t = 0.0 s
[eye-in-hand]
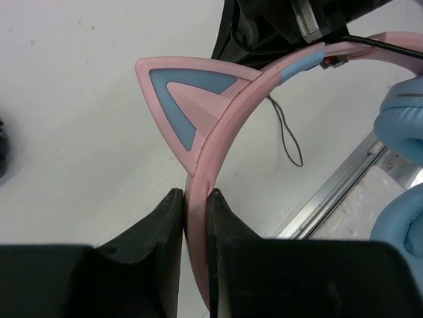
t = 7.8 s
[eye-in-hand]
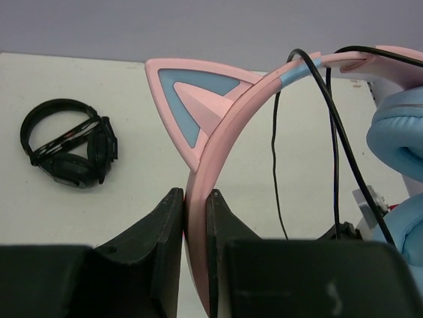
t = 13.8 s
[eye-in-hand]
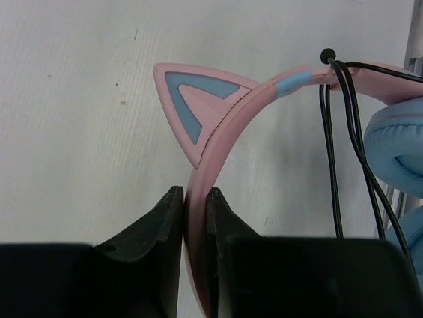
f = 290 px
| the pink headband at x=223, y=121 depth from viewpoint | 13.5 centimeters |
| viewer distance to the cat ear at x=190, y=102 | 13.8 centimeters |
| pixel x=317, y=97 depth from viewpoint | 29.3 centimeters |
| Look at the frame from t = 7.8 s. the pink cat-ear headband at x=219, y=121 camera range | 13.4 centimeters |
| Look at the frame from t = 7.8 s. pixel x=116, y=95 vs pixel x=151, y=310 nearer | Pixel x=151, y=310 |
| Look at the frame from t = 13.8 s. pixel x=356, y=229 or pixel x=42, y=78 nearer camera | Pixel x=42, y=78 |
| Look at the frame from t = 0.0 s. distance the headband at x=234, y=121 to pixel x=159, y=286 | 7.3 centimeters |
